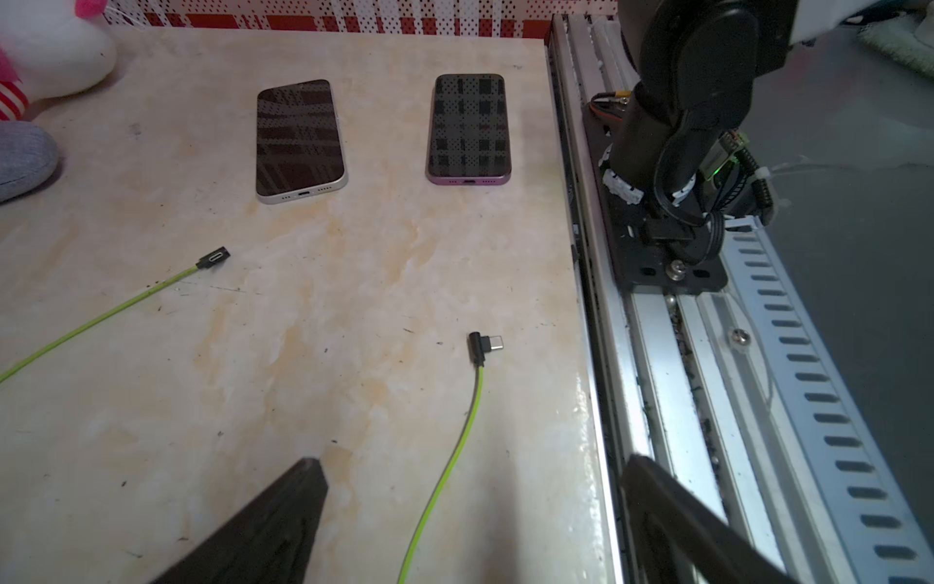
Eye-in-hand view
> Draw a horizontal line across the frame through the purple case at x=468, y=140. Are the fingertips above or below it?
below
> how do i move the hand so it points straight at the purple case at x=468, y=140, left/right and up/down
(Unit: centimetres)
left: 0.3 cm / up: 6.6 cm
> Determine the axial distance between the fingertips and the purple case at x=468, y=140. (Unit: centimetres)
roughly 25.8 cm
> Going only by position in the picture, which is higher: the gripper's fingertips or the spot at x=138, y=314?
the spot at x=138, y=314
